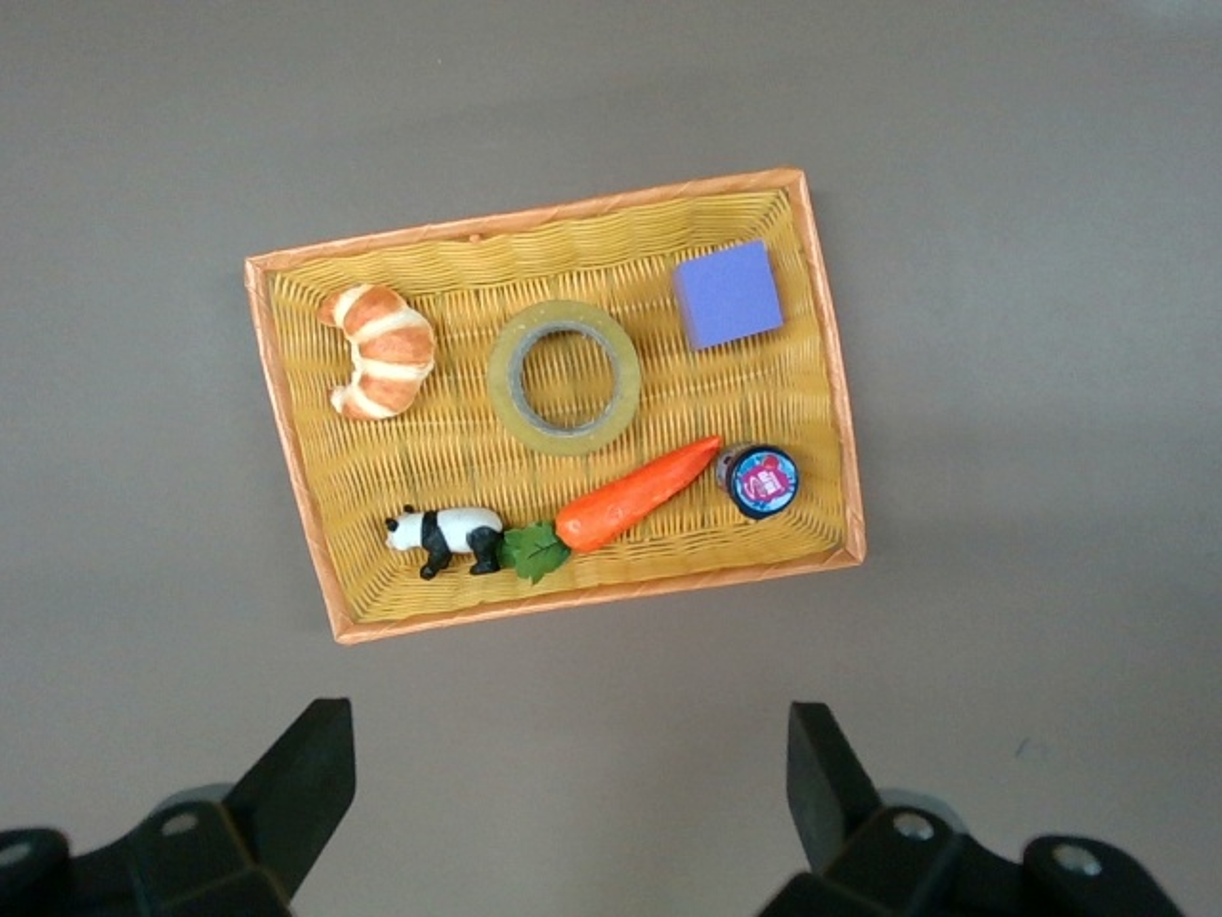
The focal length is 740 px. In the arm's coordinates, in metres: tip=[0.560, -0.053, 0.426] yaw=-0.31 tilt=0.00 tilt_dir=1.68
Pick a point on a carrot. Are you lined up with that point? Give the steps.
Carrot: pixel (608, 511)
Going straight down, the gripper lands at: (605, 506)
Gap right in the image ~ 0.002 m
Gap up in the image ~ -0.004 m
Image right, in the arm's axes = (cos(yaw), sin(yaw)) = (cos(-0.31), sin(-0.31)) = (0.952, -0.305)
Image up, in the arm's axes = (-sin(yaw), cos(yaw)) = (0.305, 0.952)
Move = gap right * image right + gap up * image up = 0.002 * (0.952, -0.305) + (-0.004) * (0.305, 0.952) = (0.001, -0.004) m
Goal = tip + move = (0.560, -0.053) + (0.001, -0.004) = (0.561, -0.057) m
Length of the move = sqrt(0.001**2 + (-0.004)**2) = 0.004 m
Lined up (within 0.02 m)? 0.004 < 0.02, so yes
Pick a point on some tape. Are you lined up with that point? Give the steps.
Tape: pixel (554, 316)
Going straight down, the gripper lands at: (605, 506)
Gap right in the image ~ -0.033 m
Gap up in the image ~ 0.139 m
Image right, in the arm's axes = (cos(yaw), sin(yaw)) = (cos(-0.31), sin(-0.31)) = (0.952, -0.305)
Image up, in the arm's axes = (-sin(yaw), cos(yaw)) = (0.305, 0.952)
Move = gap right * image right + gap up * image up = -0.033 * (0.952, -0.305) + 0.139 * (0.305, 0.952) = (0.011, 0.142) m
Goal = tip + move = (0.560, -0.053) + (0.011, 0.142) = (0.571, 0.089) m
Length of the move = sqrt(0.011**2 + 0.142**2) = 0.142 m
Lined up (within 0.02 m)? 0.142 >= 0.02, so no
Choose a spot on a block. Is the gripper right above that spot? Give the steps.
Block: pixel (722, 287)
Going straight down, the gripper lands at: (605, 506)
Gap right in the image ~ 0.084 m
Gap up in the image ~ 0.154 m
Image right, in the arm's axes = (cos(yaw), sin(yaw)) = (cos(-0.31), sin(-0.31)) = (0.952, -0.305)
Image up, in the arm's axes = (-sin(yaw), cos(yaw)) = (0.305, 0.952)
Move = gap right * image right + gap up * image up = 0.084 * (0.952, -0.305) + 0.154 * (0.305, 0.952) = (0.127, 0.121) m
Goal = tip + move = (0.560, -0.053) + (0.127, 0.121) = (0.687, 0.068) m
Length of the move = sqrt(0.127**2 + 0.121**2) = 0.175 m
Lined up (within 0.02 m)? 0.175 >= 0.02, so no
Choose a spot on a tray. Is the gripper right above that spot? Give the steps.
Tray: pixel (608, 253)
Going straight down, the gripper lands at: (605, 506)
Gap right in the image ~ 0.006 m
Gap up in the image ~ 0.189 m
Image right, in the arm's axes = (cos(yaw), sin(yaw)) = (cos(-0.31), sin(-0.31)) = (0.952, -0.305)
Image up, in the arm's axes = (-sin(yaw), cos(yaw)) = (0.305, 0.952)
Move = gap right * image right + gap up * image up = 0.006 * (0.952, -0.305) + 0.189 * (0.305, 0.952) = (0.063, 0.178) m
Goal = tip + move = (0.560, -0.053) + (0.063, 0.178) = (0.623, 0.125) m
Length of the move = sqrt(0.063**2 + 0.178**2) = 0.189 m
Lined up (within 0.02 m)? 0.189 >= 0.02, so no
